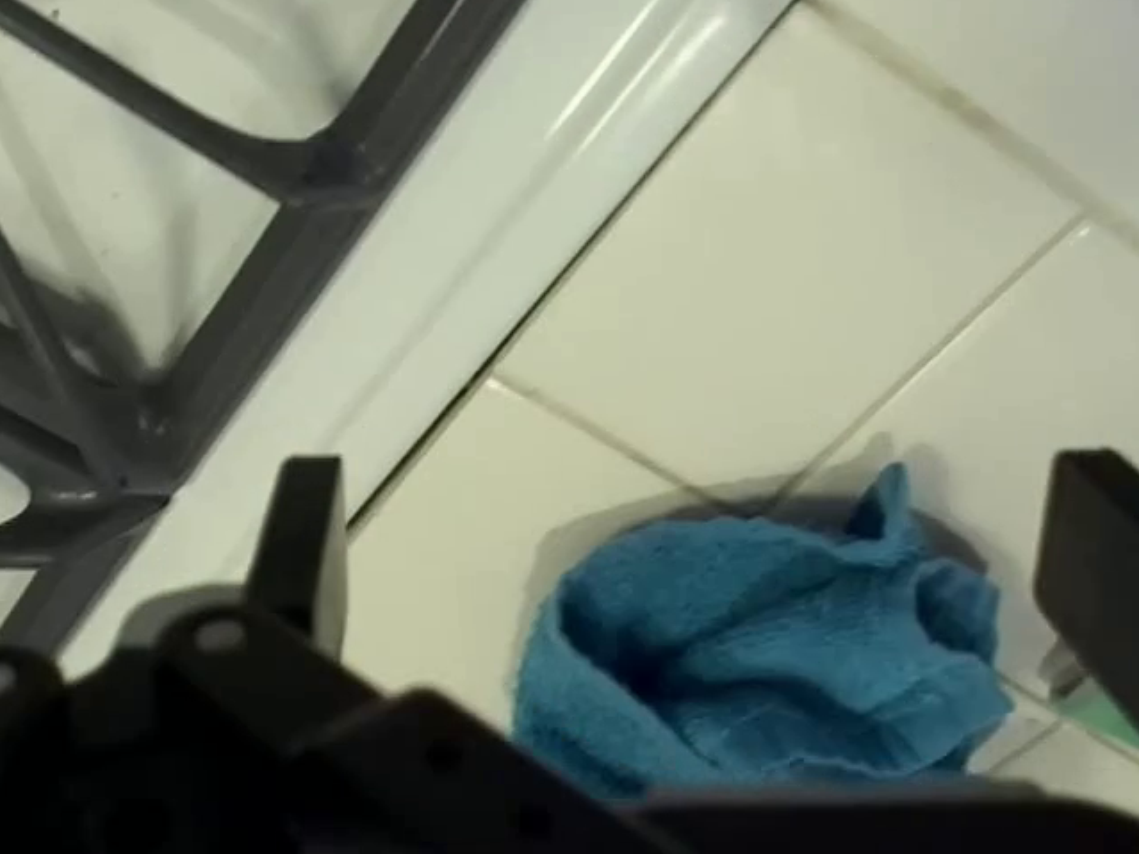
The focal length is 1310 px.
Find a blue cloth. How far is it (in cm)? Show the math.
Location: (760, 651)
Opposite edges: (521, 663), (994, 610)
Size in pixels = √((994 - 521)² + (663 - 610)²) = 476 px
Real size ≈ 12.1 cm
Distance from the camera = focal length × real size / size in pixels = 1310 × 12.1 / 476 = 33.3 cm
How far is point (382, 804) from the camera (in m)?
0.09
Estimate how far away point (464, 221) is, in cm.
30.3
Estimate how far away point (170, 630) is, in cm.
11.5
